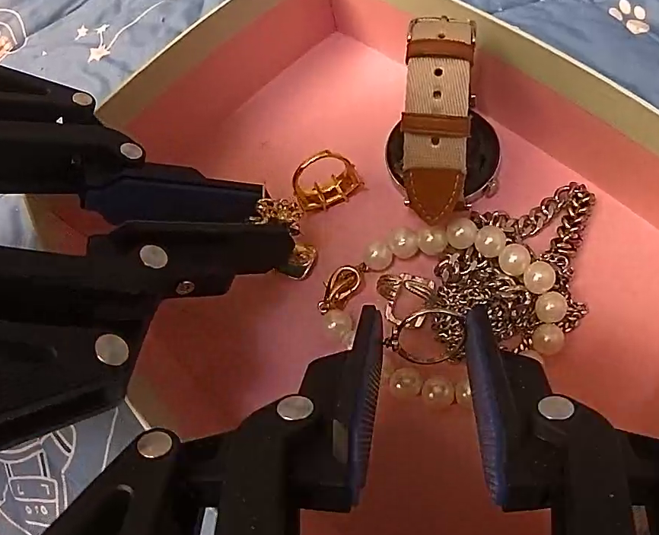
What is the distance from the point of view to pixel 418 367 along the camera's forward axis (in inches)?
5.49

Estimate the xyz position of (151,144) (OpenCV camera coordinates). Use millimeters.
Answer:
(-72, -45, 171)

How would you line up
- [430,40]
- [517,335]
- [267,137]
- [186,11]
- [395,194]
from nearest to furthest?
1. [430,40]
2. [517,335]
3. [395,194]
4. [267,137]
5. [186,11]

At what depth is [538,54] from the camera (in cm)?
11.8

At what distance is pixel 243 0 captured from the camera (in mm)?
153

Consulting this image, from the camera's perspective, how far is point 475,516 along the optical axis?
121mm

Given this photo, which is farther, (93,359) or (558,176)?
(558,176)

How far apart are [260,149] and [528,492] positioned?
0.154 metres

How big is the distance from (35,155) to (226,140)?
3.57 inches

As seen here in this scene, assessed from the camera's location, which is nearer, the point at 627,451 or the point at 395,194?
the point at 627,451

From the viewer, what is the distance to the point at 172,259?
4.42 inches

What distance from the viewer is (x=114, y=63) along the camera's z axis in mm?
215

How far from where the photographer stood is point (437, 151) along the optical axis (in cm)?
11.3

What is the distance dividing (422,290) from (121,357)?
0.306 ft

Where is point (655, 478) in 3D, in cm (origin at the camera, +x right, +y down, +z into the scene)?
(5.2, 3.9, 5.9)

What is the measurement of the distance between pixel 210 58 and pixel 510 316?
0.461ft

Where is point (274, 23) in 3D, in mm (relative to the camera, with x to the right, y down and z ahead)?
(-26, -96, 171)

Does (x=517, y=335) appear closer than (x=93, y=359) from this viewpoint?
No

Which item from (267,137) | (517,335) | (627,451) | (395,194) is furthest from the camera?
(267,137)

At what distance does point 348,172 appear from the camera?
6.33 inches

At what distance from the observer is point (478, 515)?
12.1 centimetres

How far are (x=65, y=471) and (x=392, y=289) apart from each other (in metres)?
0.147

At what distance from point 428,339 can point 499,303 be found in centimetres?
2.4
